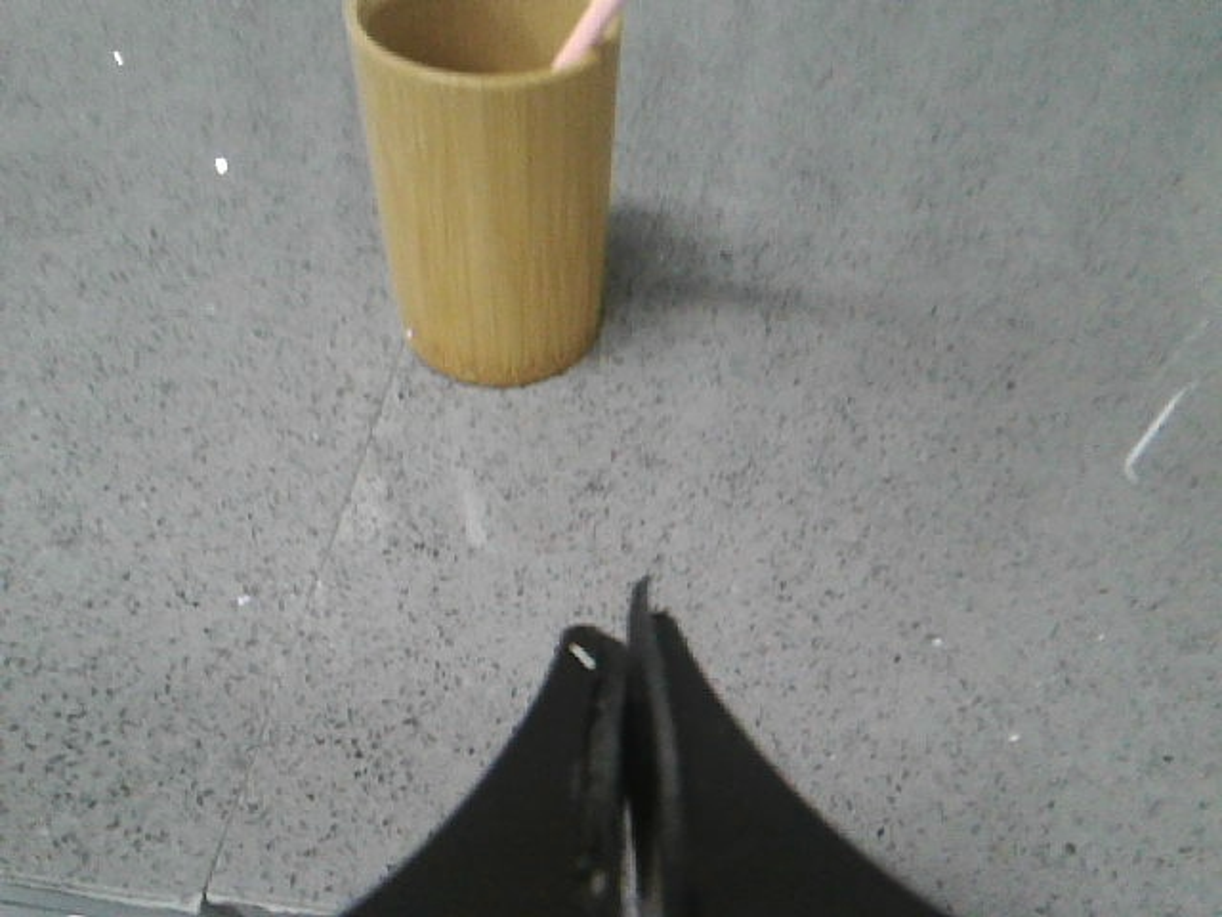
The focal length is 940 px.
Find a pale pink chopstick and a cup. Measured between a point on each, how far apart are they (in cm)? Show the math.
Pale pink chopstick: at (583, 37), depth ≈ 26.6 cm
Cup: at (489, 142), depth ≈ 26.9 cm
Gap across the image ≈ 3.9 cm
Depth gap = 26.9 - 26.6 = 0.3 cm
Distance = sqrt(gap across the image^2 + depth gap^2) = sqrt(3.9^2 + 0.3^2) = 3.9 cm
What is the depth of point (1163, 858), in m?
0.264
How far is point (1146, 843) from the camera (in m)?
0.267
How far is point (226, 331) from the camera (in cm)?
37.0
